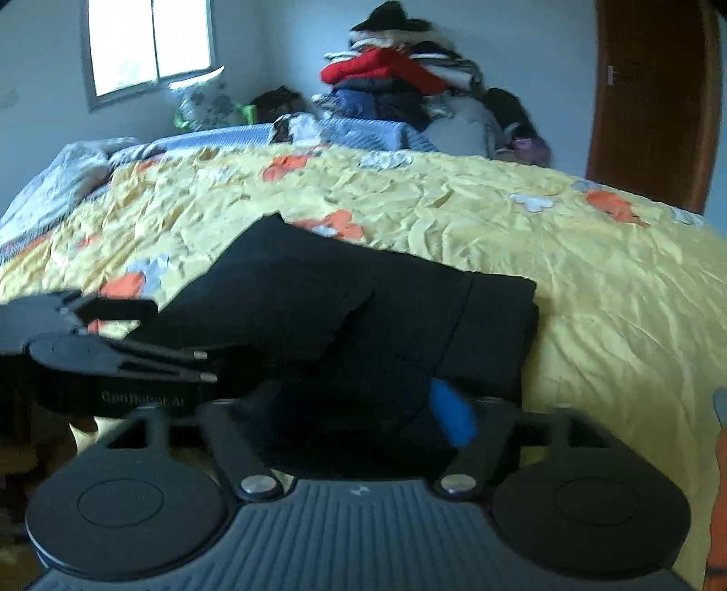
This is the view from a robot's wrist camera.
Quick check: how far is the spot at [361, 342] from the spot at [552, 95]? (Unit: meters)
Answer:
2.34 m
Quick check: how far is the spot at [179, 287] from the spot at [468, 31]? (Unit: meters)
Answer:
2.39 m
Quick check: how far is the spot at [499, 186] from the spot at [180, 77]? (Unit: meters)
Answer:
2.52 m
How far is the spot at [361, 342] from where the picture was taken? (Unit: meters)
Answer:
0.19 m
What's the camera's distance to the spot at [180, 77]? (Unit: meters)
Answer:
1.79 m
